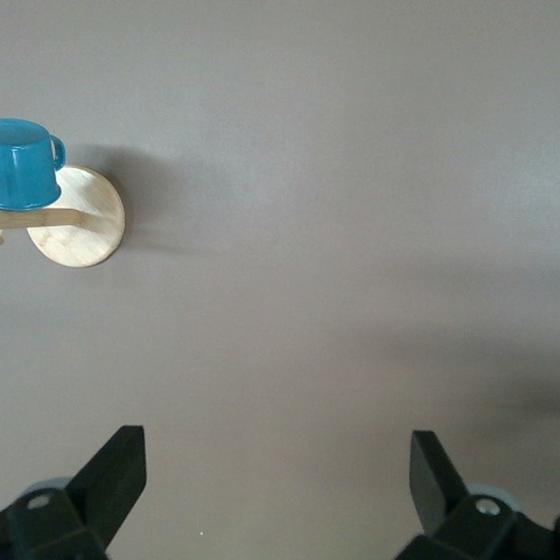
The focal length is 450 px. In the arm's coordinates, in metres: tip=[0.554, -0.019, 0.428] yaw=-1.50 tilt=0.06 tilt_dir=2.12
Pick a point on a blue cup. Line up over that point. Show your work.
Blue cup: pixel (19, 162)
Going straight down, the gripper lands at: (315, 295)
Gap right in the picture ≈ -0.275 m
Gap up in the picture ≈ 0.153 m
Picture right, in the arm's axes = (cos(yaw), sin(yaw)) = (cos(-1.50), sin(-1.50)) = (0.071, -0.997)
Picture up, in the arm's axes = (-sin(yaw), cos(yaw)) = (0.997, 0.071)
Move = gap right × picture right + gap up × picture up = -0.275 × (0.071, -0.997) + 0.153 × (0.997, 0.071) = (0.133, 0.285) m
Goal = tip + move = (0.554, -0.019) + (0.133, 0.285) = (0.687, 0.266) m
Distance to move = √(0.133² + 0.285²) = 0.315 m
Lined up before the move (within 0.02 m)? 0.315 ≥ 0.02, so no
